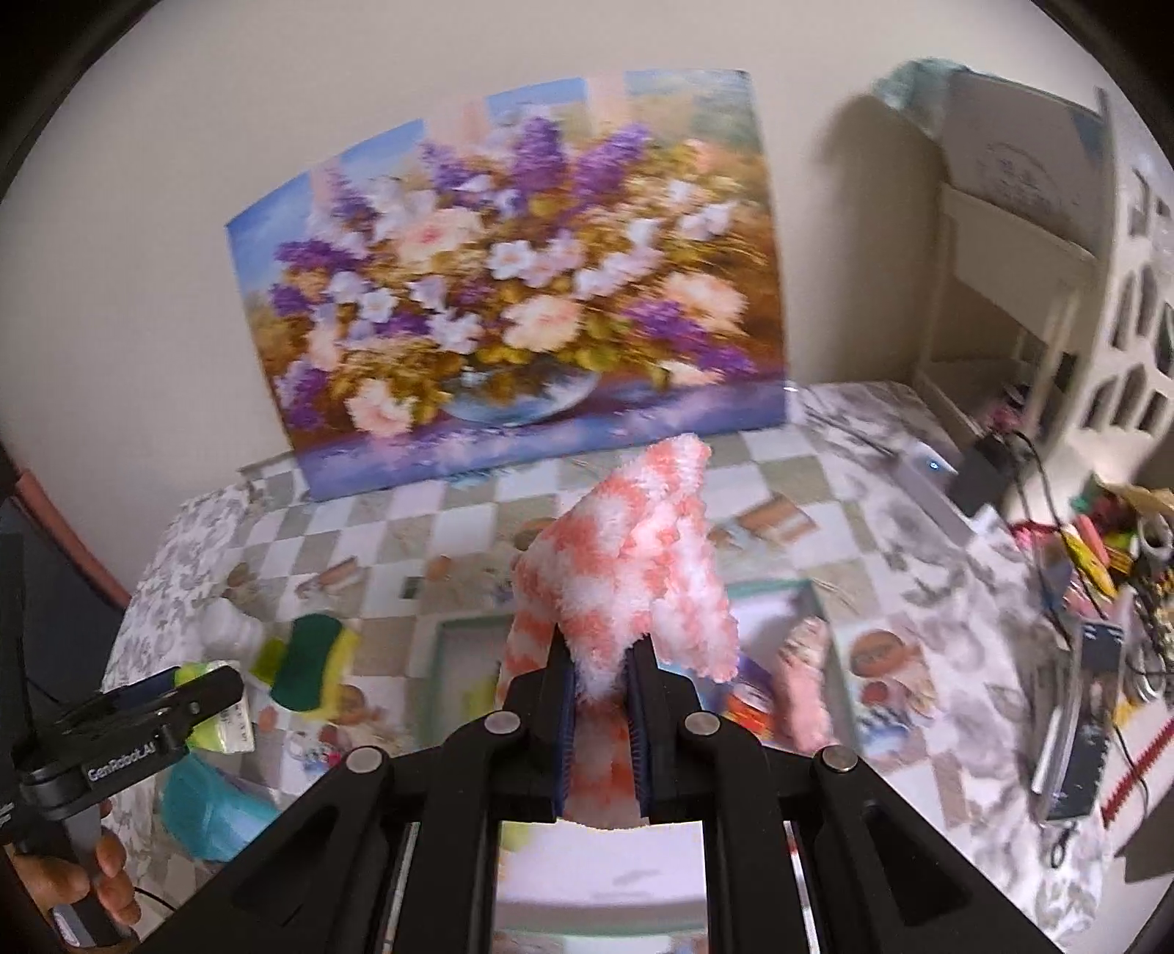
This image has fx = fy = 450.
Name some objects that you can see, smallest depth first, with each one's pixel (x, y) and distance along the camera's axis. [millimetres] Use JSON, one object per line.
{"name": "white power strip", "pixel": [919, 470], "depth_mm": 353}
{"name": "flower painting", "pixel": [572, 266], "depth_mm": 376}

